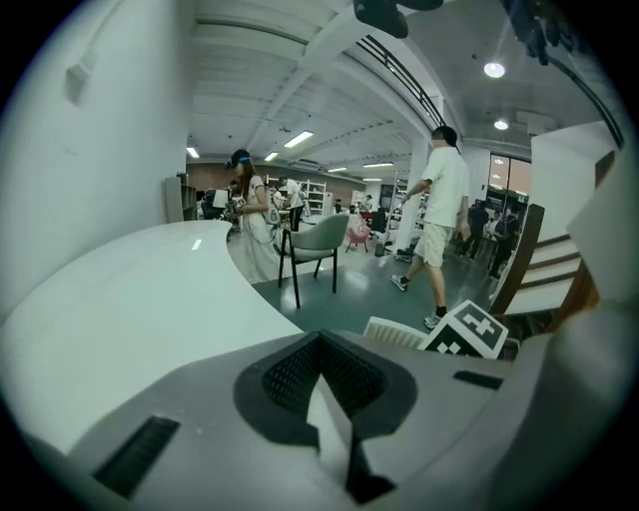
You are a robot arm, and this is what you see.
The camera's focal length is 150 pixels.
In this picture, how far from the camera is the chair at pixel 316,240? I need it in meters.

Approximately 1.04m.

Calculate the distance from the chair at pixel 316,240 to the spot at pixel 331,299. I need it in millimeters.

About 641mm apart.

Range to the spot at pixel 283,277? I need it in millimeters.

Close to 1653mm.

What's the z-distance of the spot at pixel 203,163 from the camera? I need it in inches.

The depth is 149in.

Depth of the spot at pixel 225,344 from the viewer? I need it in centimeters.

11cm from the camera.

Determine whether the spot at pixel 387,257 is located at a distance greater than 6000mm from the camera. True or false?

False

